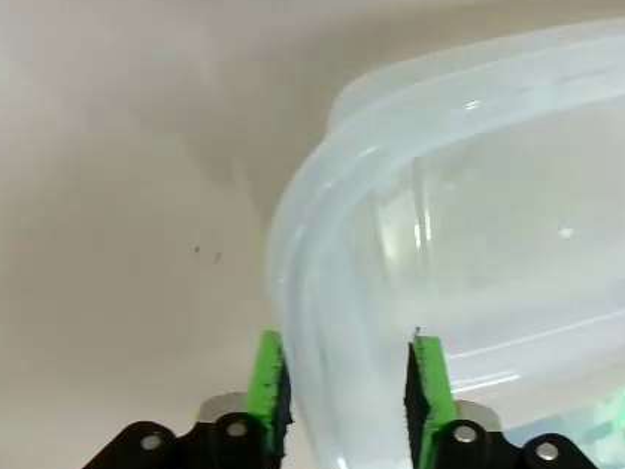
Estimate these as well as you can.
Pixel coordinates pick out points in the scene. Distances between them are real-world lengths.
distance pixel [44, 289] to pixel [564, 129]: 214 mm
distance from pixel [284, 156] to pixel [492, 179]: 77 mm
extra camera distance pixel [375, 341] compared to pixel [284, 156]: 37 mm
3D distance between pixel [375, 341] and pixel [551, 0]: 149 mm
pixel [492, 179] distance from viewpoint: 192 mm
estimated depth of pixel [44, 289]: 204 mm
